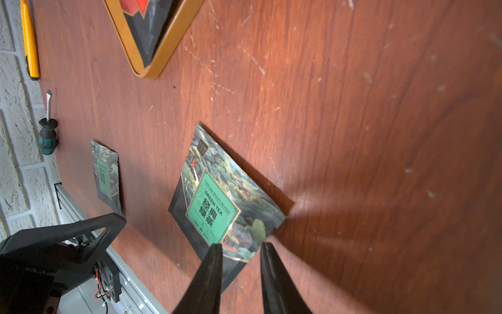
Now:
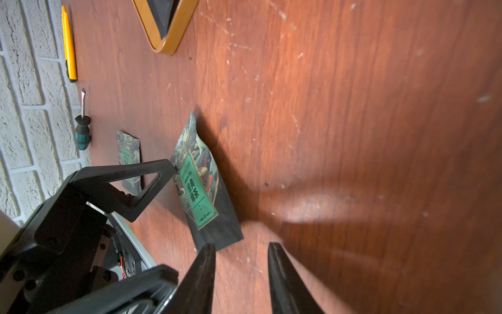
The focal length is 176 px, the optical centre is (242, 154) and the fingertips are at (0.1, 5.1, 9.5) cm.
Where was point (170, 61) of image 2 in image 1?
[153, 85]
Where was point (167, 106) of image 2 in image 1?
[149, 127]
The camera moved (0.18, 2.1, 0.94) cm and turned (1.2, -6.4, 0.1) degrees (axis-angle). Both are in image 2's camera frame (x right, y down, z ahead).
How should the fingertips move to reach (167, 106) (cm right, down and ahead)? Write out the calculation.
Match in image 1: (149, 127)
Lens distortion: small
Corrected for the turn = (149, 127) rotated by (-1.2, 6.4, -0.1) degrees = (173, 132)
Parallax in y = 132 - 106 = 26 px
Pixels from centre = 132 - 154 = -22 px
Depth = (focal length · move down - pixels from centre · move ahead) / parallax = (176 · 2.1 - (-22) · 0.94) / 26 = (369.6 - (-20.68)) / 26 = 390.28 / 26 = 15.0 cm
Right of the camera ≈ -6.4 cm
Down from the camera ≈ -3.7 cm
Offset = (right, down, depth) - fingertips = (-6.4, -3.7, 15.0) - (0.1, 5.1, 9.5) = (-6.5, -8.8, 5.5) cm
Between the fingers? no
